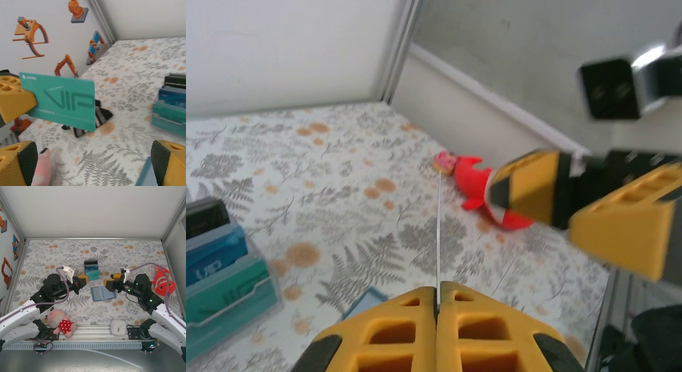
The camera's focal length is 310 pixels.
From where the picture was taken, the red clownfish toy at pixel column 478, row 182 is about 61.6 cm away.
From where the picture was taken, the spot at pixel column 473, row 269 is about 49.7 cm away.
From where the picture was taken, the spot at pixel column 320, row 88 is about 76.4 cm away.
From where the picture was taken, the spot at pixel column 473, row 298 is about 8.0 cm away.
